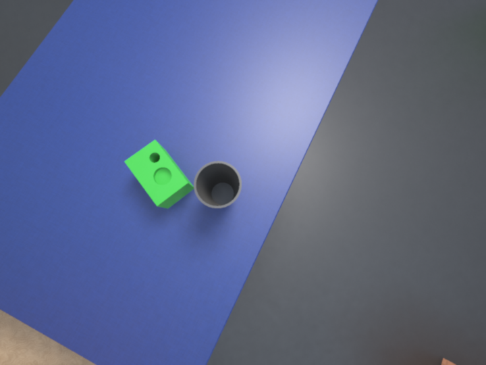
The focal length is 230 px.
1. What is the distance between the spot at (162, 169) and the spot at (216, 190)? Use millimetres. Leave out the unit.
99
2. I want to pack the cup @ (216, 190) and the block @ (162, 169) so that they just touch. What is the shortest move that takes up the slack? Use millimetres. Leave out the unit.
24
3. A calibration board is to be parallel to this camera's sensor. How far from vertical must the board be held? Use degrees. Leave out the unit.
80
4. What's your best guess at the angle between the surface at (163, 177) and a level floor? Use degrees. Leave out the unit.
0
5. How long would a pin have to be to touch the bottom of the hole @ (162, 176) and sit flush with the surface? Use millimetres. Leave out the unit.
8
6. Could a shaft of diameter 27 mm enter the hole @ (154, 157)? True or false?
false
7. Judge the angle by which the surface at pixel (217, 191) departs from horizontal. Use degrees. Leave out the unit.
0
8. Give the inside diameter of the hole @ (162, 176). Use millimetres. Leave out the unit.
29
